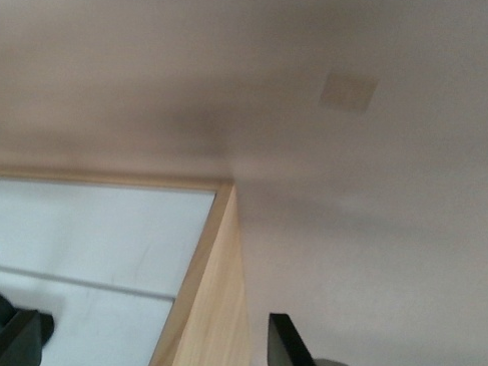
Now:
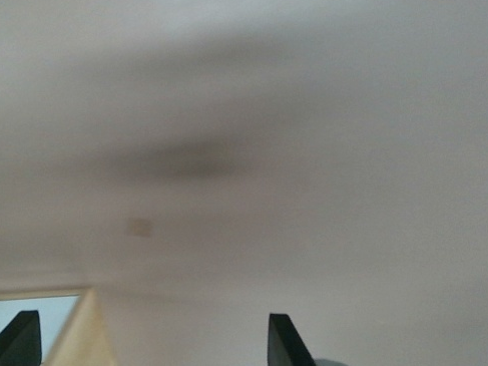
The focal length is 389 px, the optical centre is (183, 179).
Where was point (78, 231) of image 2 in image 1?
[232, 87]
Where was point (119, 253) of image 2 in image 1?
[295, 133]
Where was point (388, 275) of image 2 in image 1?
out of view
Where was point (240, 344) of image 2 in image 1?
[451, 298]
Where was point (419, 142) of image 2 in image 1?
out of view
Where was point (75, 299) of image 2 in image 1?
[212, 198]
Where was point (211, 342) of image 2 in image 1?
[402, 287]
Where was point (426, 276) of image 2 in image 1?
out of view
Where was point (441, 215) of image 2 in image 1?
out of view
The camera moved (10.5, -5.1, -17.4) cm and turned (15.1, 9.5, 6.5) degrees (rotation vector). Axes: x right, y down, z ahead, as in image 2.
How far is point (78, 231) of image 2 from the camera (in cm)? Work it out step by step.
Match in image 1: (232, 87)
Lens distortion: small
With the camera's turn undone = (232, 87) rotated by (-15.1, -9.5, -6.5) degrees = (162, 190)
Parallax in x = 162 - 78 = 84 px
Pixels from centre = 162 - 183 = -21 px
Depth = (focal length * move right - pixels from centre * move ahead) / parallax = (389 * 10.5 - (-21) * (-17.4)) / 84 = (4084.5 - 365.4) / 84 = 3719.1 / 84 = 44.3 cm
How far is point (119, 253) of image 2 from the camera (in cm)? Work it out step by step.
Match in image 1: (295, 133)
Lens distortion: small
With the camera's turn undone = (295, 133) rotated by (-15.1, -9.5, -6.5) degrees = (228, 228)
Parallax in x = 228 - 119 = 109 px
Pixels from centre = 228 - 183 = 45 px
Depth = (focal length * move right - pixels from centre * move ahead) / parallax = (389 * 10.5 - 45 * (-17.4)) / 109 = (4084.5 - (-783)) / 109 = 4867.5 / 109 = 44.7 cm
